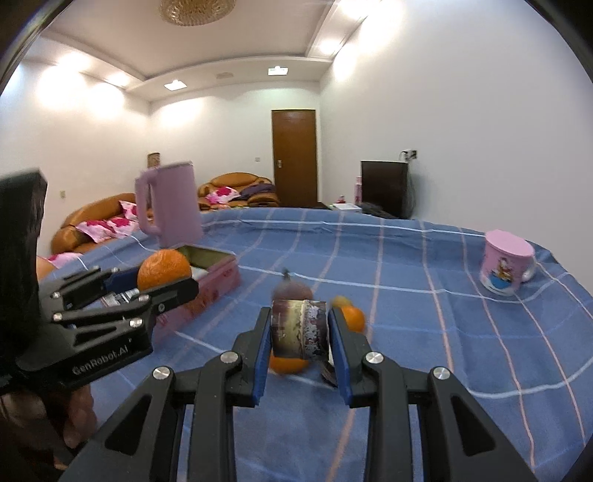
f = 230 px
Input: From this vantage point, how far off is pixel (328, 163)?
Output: 377.4 cm.
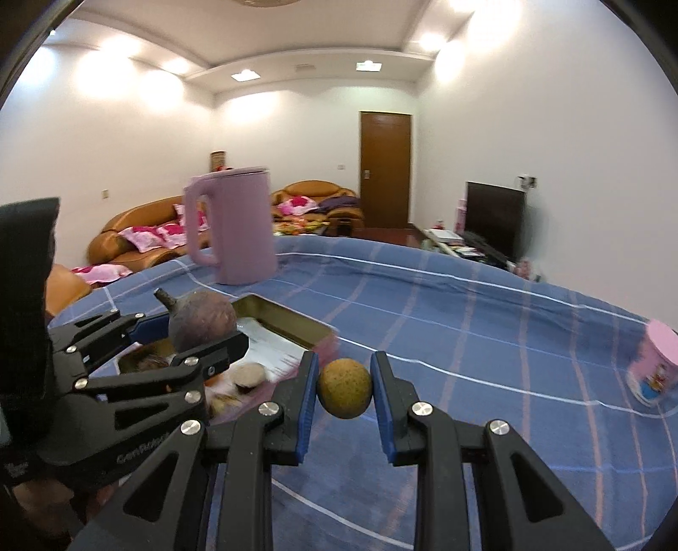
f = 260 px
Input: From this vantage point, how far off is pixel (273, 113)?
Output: 356.4 cm.
